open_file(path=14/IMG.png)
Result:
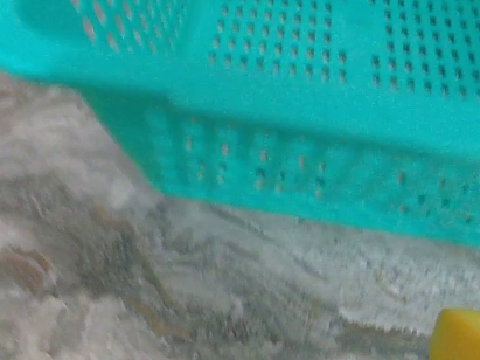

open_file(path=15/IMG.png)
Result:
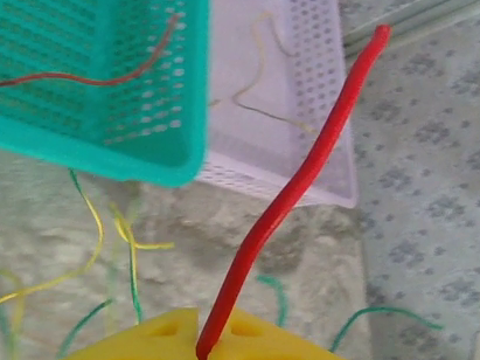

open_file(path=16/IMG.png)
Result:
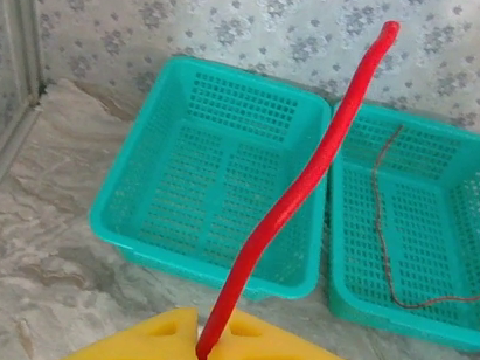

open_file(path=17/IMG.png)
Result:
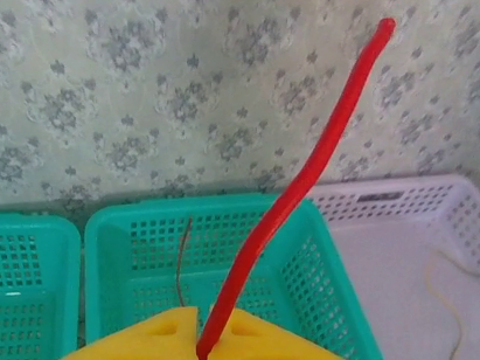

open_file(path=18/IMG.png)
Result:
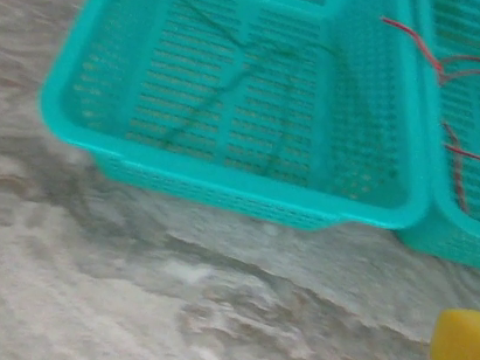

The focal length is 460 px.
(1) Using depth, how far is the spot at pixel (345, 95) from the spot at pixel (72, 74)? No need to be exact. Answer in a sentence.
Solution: The spot at pixel (345, 95) and the spot at pixel (72, 74) sit about 262 millimeters from each other.
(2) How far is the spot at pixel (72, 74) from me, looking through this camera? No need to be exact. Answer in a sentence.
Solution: The z-distance from the camera to the spot at pixel (72, 74) is 294 millimeters.
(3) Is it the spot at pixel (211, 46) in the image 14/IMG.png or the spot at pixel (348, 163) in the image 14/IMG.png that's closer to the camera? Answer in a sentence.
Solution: Looking at the spot at pixel (211, 46) in the image 14/IMG.png and the spot at pixel (348, 163) in the image 14/IMG.png, what sits nearer the lens is the spot at pixel (348, 163) in the image 14/IMG.png.
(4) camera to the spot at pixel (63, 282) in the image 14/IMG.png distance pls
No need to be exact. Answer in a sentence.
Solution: Measured from the camera, the spot at pixel (63, 282) in the image 14/IMG.png is 178 millimeters away.
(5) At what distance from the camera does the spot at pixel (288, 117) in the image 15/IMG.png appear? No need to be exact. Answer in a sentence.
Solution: From where the picture was taken, the spot at pixel (288, 117) in the image 15/IMG.png is about 595 millimeters away.
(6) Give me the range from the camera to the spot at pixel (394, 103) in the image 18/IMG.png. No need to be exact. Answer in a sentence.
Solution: The estimated depth of the spot at pixel (394, 103) in the image 18/IMG.png from the camera is 368 millimeters.
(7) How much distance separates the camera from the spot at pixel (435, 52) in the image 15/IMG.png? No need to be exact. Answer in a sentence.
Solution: The depth of the spot at pixel (435, 52) in the image 15/IMG.png is 734 millimeters.
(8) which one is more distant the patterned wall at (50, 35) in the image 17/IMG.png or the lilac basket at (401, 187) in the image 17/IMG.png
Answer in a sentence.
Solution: Of the patterned wall at (50, 35) in the image 17/IMG.png and the lilac basket at (401, 187) in the image 17/IMG.png, the one sitting further away is the lilac basket.
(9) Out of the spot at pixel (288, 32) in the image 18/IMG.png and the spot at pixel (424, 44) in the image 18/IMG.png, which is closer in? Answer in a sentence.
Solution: Of the two, the spot at pixel (288, 32) in the image 18/IMG.png and the spot at pixel (424, 44) in the image 18/IMG.png, the one nearest the camera is the spot at pixel (424, 44) in the image 18/IMG.png.
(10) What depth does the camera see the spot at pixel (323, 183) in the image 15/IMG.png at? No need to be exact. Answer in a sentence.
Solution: The estimated depth of the spot at pixel (323, 183) in the image 15/IMG.png from the camera is 540 millimeters.
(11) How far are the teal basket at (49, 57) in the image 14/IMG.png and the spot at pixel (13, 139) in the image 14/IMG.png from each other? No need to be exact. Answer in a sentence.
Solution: The segment joining the teal basket at (49, 57) in the image 14/IMG.png and the spot at pixel (13, 139) in the image 14/IMG.png has a length of 135 millimeters.
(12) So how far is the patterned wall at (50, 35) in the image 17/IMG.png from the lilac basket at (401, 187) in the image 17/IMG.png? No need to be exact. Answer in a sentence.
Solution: The Euclidean distance from the patterned wall at (50, 35) in the image 17/IMG.png to the lilac basket at (401, 187) in the image 17/IMG.png measures 476 millimeters.
